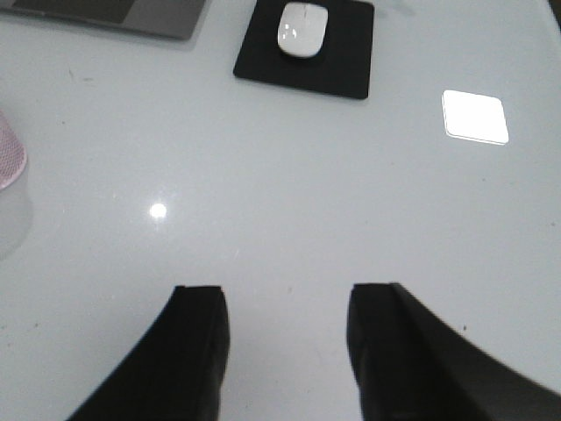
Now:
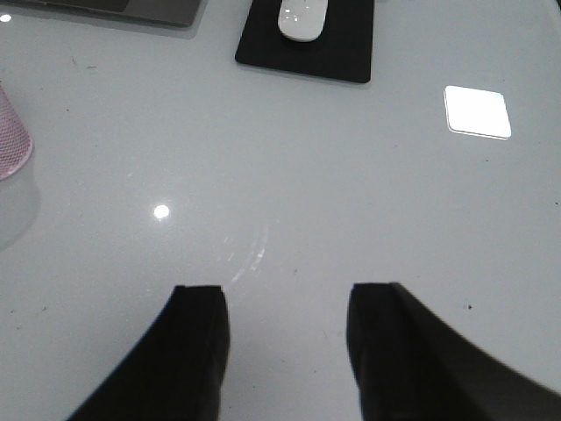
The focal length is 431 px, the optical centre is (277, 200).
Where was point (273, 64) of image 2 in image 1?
[271, 77]
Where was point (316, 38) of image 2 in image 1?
[314, 54]
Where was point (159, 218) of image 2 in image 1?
[154, 234]
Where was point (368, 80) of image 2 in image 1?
[366, 96]
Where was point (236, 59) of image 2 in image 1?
[234, 73]
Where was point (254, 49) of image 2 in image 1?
[253, 64]
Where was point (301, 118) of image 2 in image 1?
[298, 133]
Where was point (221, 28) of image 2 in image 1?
[220, 39]
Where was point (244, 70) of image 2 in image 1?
[243, 84]
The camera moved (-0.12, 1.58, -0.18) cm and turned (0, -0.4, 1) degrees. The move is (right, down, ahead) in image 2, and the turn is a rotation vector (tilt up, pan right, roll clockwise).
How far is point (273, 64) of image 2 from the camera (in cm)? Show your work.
Same point in image 1: (271, 77)
Lens distortion: small
Corrected for the turn = (271, 77) rotated by (0, 0.4, -1) degrees = (272, 77)
Disparity in y = 77 - 64 = 13 px
Pixels from centre = 77 - 200 = -123 px
Depth = (focal length × move down - pixels from centre × move ahead) / disparity = (431 × 1.58 - (-123) × (-0.18)) / 13 = (680.98 - 22.14) / 13 = 658.84 / 13 = 50.7 cm
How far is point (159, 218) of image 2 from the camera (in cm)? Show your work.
Same point in image 1: (154, 234)
Lens distortion: small
Corrected for the turn = (154, 234) rotated by (0, 0.4, -1) degrees = (158, 236)
Disparity in y = 236 - 218 = 18 px
Pixels from centre = 236 - 200 = 36 px
Depth = (focal length × move down - pixels from centre × move ahead) / disparity = (431 × 1.58 - 36 × (-0.18)) / 18 = (680.98 - (-6.48)) / 18 = 687.46 / 18 = 38.2 cm
